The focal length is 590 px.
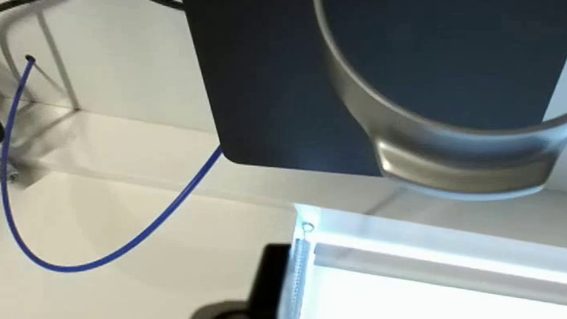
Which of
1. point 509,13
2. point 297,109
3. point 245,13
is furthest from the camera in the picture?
point 297,109

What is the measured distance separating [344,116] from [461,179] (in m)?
0.161

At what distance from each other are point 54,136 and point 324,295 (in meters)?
0.450

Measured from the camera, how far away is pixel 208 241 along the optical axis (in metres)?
0.817

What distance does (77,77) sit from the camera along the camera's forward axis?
0.851 m

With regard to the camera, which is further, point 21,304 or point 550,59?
point 21,304

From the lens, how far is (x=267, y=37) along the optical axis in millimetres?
325

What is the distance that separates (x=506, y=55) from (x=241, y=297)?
0.556m

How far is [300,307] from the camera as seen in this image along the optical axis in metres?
0.829

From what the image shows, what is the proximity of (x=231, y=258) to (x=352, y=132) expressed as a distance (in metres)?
0.472

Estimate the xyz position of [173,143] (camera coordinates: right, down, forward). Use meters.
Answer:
(-0.159, -0.022, 0.894)

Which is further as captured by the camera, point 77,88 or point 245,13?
point 77,88

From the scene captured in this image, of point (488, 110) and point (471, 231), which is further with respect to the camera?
point (471, 231)

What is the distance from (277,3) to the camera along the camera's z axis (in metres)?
0.306

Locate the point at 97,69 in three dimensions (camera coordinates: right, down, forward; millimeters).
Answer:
(-246, -119, 831)

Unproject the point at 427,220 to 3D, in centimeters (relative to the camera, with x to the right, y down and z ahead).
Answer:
(21.0, 8.8, 84.1)

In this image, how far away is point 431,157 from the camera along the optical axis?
207mm

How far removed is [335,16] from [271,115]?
0.088 metres

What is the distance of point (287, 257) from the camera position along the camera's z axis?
0.147 m

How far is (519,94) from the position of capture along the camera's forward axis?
0.321m

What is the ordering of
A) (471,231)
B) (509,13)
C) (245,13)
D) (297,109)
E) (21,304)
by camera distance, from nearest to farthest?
(509,13), (245,13), (297,109), (21,304), (471,231)

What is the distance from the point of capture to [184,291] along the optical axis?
30.51 inches

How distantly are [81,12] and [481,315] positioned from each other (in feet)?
2.260
